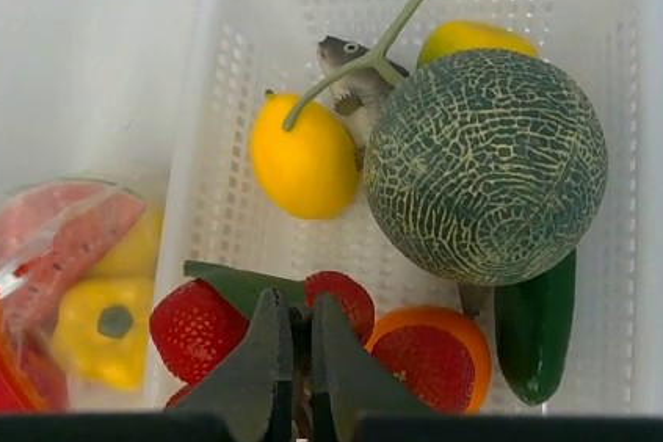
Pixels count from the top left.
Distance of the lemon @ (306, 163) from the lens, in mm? 376 mm
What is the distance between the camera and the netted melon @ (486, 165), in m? 0.258 m
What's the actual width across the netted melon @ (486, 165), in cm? 10.7 cm
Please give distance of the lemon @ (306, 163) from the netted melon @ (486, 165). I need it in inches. 5.6 in
